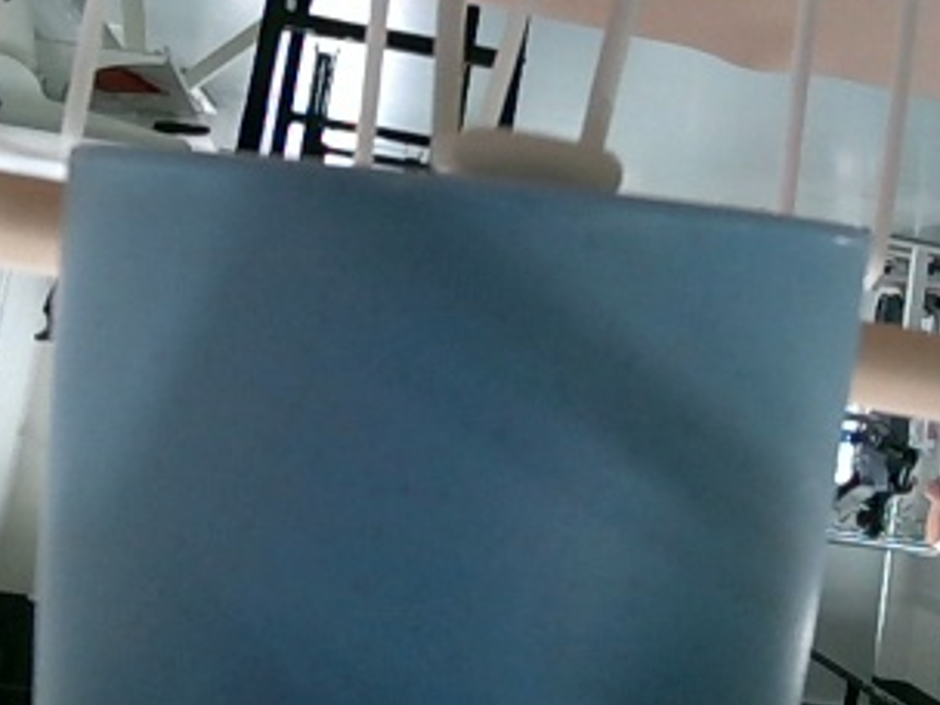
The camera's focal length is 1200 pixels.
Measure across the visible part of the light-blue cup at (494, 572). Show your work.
Real span: about 6.6 cm
Edges: (45, 540), (813, 596)
Span in the image = sqrt((813 - 45)^2 + (596 - 540)^2) = 770 px
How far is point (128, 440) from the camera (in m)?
0.093
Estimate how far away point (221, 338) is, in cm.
8.9
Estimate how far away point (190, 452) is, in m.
0.091
